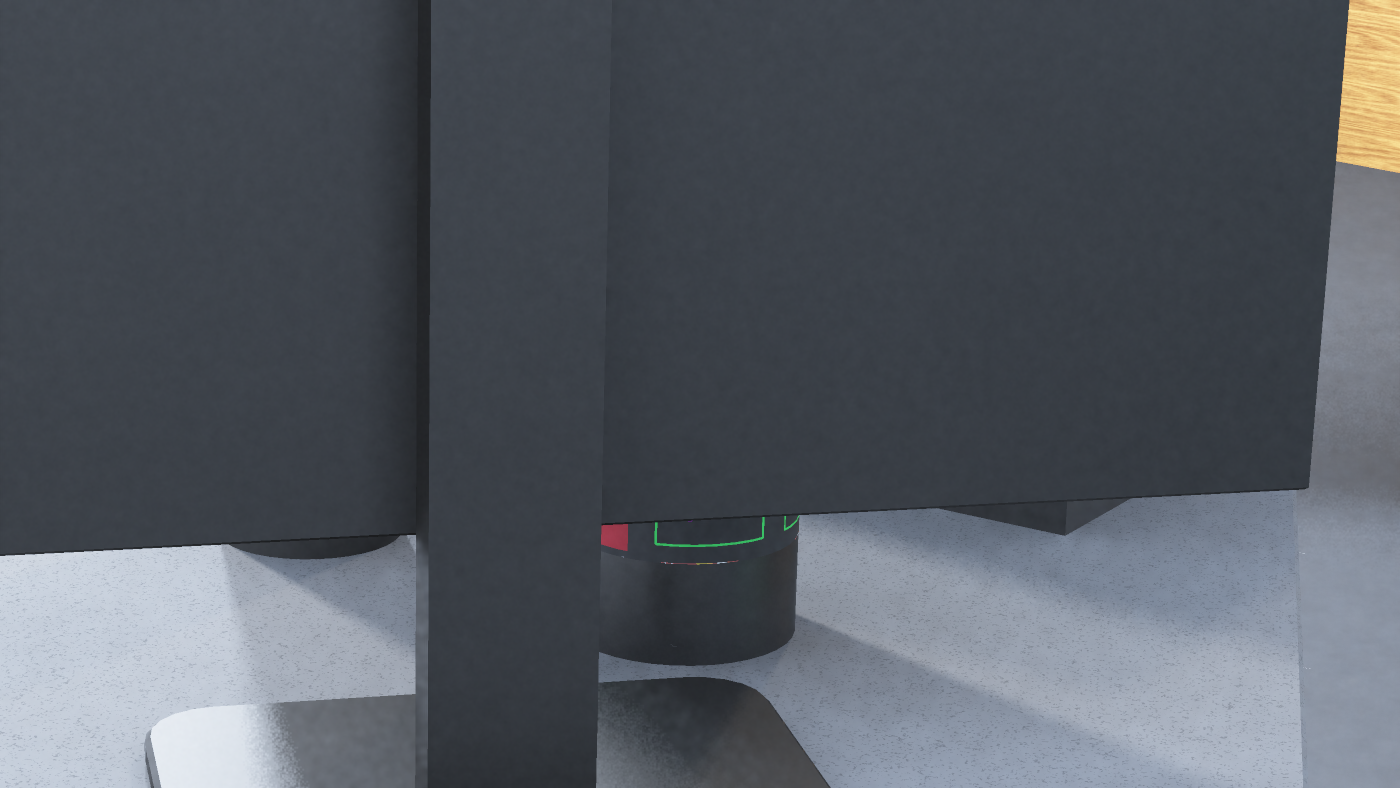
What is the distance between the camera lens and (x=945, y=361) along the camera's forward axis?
42.01 inches

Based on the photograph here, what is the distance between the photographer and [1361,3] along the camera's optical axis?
501.7 centimetres

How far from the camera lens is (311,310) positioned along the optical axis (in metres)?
1.01

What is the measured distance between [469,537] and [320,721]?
0.14 m

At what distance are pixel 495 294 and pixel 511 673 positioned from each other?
12.5 cm

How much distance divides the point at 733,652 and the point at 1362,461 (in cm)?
244.4

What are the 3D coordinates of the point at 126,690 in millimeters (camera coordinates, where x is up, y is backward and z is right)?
(-107, -1171, -207)

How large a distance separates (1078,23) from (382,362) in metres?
0.25

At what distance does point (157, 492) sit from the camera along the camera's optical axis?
1.01 meters

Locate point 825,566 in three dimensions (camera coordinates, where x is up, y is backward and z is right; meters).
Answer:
(-0.070, -1.324, 0.051)

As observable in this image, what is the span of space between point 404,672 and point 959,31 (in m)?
0.33

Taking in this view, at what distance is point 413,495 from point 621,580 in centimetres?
18.7

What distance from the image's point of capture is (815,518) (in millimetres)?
1383

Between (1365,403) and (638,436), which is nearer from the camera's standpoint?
(638,436)

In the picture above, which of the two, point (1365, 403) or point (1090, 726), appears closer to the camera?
point (1090, 726)

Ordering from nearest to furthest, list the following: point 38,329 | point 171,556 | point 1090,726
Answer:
point 38,329, point 1090,726, point 171,556

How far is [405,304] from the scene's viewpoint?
1018 mm

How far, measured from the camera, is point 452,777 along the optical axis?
3.403 feet

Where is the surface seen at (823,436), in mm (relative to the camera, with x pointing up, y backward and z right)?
(-14, -1064, 40)

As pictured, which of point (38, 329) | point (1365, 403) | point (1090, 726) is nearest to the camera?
point (38, 329)

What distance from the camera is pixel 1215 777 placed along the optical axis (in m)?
1.12

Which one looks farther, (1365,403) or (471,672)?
(1365,403)

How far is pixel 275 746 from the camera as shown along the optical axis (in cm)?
109.9
